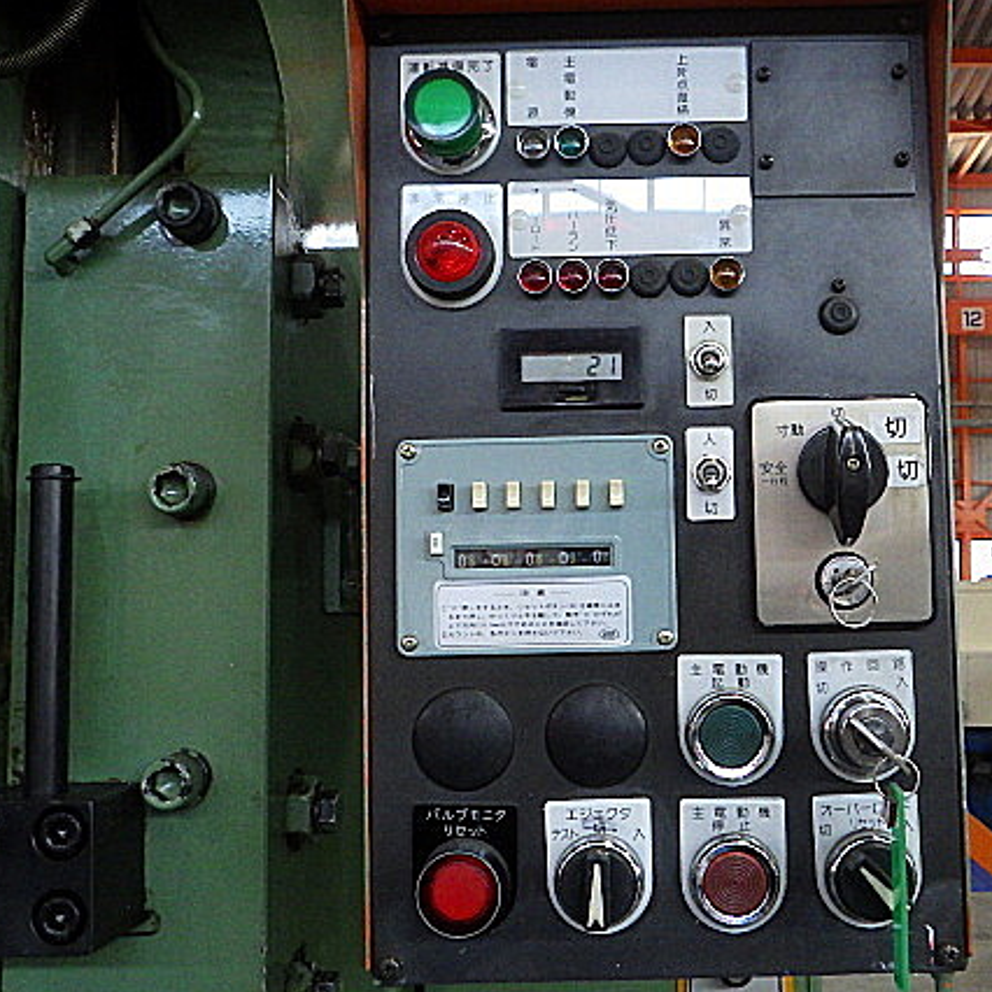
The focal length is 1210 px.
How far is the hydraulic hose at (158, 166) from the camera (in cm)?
69.0
